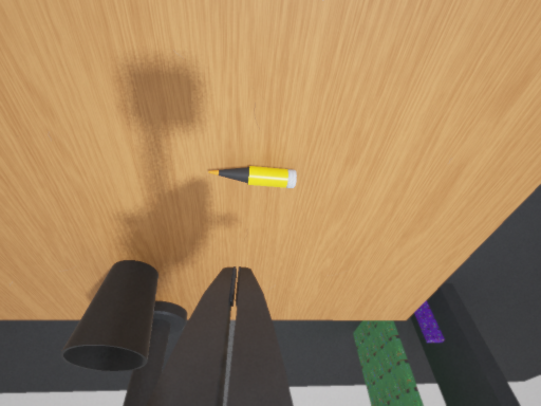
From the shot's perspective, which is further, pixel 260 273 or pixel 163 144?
pixel 260 273

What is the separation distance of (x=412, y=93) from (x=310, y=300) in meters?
0.363

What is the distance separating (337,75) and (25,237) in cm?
39.7

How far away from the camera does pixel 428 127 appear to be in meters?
0.262

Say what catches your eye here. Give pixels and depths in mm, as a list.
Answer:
- marker (261,176): 272 mm
- cup (116,320): 318 mm

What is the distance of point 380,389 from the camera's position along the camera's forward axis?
2209 mm

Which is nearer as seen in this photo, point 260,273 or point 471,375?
point 260,273

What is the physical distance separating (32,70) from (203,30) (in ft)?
0.443

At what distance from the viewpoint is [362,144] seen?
10.71 inches

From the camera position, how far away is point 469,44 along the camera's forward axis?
0.704ft

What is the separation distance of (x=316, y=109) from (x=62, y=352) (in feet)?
1.190

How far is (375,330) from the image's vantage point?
2.333 metres

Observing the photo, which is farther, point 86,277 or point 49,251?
point 86,277

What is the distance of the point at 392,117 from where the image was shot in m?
0.254

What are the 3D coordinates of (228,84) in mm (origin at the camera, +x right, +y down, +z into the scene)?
(-34, -95, 227)

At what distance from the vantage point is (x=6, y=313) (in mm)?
473

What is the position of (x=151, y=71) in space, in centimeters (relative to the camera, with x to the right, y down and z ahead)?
(-9.2, -10.1, 21.8)

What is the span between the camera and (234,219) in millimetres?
337
